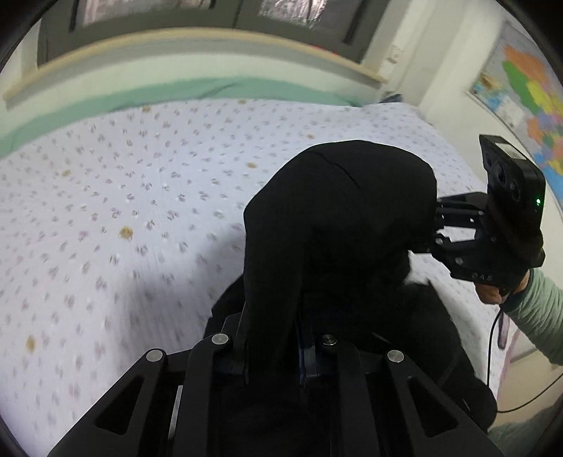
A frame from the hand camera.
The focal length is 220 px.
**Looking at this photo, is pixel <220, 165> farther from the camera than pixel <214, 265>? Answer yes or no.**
Yes

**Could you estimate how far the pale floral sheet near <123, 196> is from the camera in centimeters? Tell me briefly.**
The distance from the camera to the pale floral sheet near <123, 196> is 25.2 cm.

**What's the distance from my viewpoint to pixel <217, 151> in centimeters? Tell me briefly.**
The depth of pixel <217, 151> is 35.6 cm.

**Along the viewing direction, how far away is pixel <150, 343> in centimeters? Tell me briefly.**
Pixel <150, 343> sits 17.8 cm from the camera.

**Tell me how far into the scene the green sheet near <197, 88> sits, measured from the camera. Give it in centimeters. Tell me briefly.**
The green sheet near <197, 88> lies at roughly 41.1 cm from the camera.

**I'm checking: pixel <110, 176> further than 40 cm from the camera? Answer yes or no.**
No

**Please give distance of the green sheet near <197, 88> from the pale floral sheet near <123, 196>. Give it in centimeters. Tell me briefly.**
Straight-line distance, the green sheet near <197, 88> to the pale floral sheet near <123, 196>: 35.1 cm.

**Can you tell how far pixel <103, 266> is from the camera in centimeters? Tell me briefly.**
Pixel <103, 266> is at a depth of 19.8 cm.

